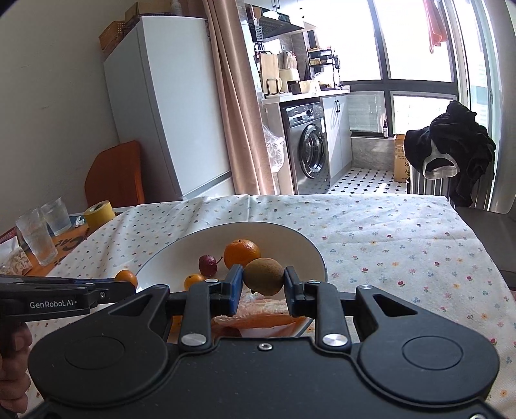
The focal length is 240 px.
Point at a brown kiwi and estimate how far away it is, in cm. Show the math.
Position in the image: (264, 272)
Edges: (262, 295), (263, 257)
Size in pixels = √((263 - 262)² + (295 - 257)²) = 38 px
Real size ≈ 2.0 cm
Distance = focal length · real size / size in pixels = 240 · 2.0 / 38 = 12.6 cm
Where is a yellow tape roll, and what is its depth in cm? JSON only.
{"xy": [99, 214], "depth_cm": 47.6}
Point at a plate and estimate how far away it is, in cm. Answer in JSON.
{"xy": [282, 243], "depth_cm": 27.3}
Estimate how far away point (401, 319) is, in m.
0.060
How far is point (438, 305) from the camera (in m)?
0.176
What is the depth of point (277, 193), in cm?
148.7
